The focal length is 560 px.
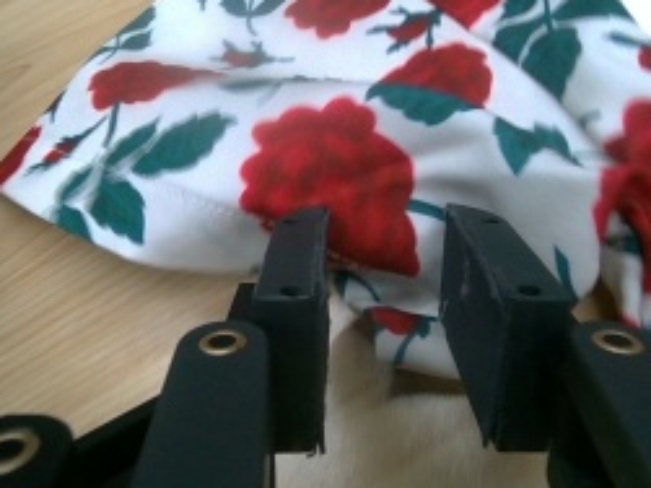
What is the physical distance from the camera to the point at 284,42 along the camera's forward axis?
153 mm

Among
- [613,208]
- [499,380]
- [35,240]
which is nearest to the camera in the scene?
[499,380]

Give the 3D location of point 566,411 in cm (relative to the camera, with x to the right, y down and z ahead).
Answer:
(3.0, 2.1, 7.0)

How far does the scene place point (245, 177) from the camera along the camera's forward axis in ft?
0.35

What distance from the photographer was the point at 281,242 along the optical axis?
8.7cm

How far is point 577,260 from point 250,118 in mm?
68

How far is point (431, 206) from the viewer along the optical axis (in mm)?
100

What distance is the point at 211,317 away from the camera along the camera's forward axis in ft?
0.38

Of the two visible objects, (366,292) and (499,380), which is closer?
(499,380)

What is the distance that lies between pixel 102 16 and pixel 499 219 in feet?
0.54

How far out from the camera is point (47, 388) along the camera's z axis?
0.418 ft

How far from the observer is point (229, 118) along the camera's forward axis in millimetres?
118

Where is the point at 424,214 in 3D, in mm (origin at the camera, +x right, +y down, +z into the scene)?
(17, -5, 100)

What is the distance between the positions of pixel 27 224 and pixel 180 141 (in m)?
0.06

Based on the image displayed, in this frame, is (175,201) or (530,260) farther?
(175,201)

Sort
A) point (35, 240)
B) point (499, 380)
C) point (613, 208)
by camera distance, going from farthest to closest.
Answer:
point (35, 240)
point (613, 208)
point (499, 380)

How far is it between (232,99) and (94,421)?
0.07 m

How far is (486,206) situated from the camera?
0.320ft

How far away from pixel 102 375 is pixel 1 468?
74 mm

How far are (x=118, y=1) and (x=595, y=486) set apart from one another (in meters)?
0.20

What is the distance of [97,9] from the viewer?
0.20 meters

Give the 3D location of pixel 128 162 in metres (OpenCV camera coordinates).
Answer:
(-0.043, -0.018, 0.122)
